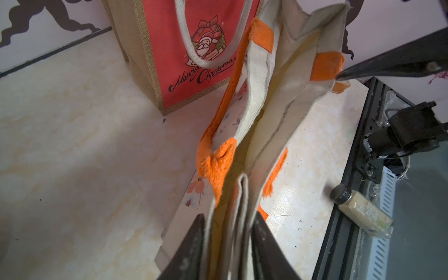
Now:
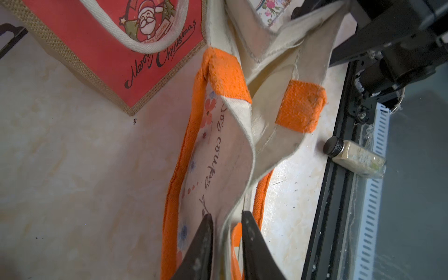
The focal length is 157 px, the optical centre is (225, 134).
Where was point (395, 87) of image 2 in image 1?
[402, 153]
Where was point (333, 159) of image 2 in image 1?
[340, 206]
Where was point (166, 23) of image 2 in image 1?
[216, 52]
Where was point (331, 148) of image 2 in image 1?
[338, 194]
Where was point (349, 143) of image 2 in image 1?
[357, 194]
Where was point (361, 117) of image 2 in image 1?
[369, 174]
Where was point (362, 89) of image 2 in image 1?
[370, 149]
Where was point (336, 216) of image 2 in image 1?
[338, 270]
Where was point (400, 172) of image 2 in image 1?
[407, 241]
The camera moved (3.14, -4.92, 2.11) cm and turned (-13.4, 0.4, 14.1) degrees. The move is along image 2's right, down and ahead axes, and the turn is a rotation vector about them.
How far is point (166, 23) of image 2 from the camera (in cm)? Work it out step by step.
Match in image 1: (216, 52)
Lens distortion: small, but non-square pixels can throw off triangulation
Estimated depth ≈ 28.2 cm
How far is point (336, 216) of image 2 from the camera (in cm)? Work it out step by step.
Match in image 1: (338, 270)
Lens distortion: small, but non-square pixels can throw off triangulation
Estimated depth ≈ 32.5 cm
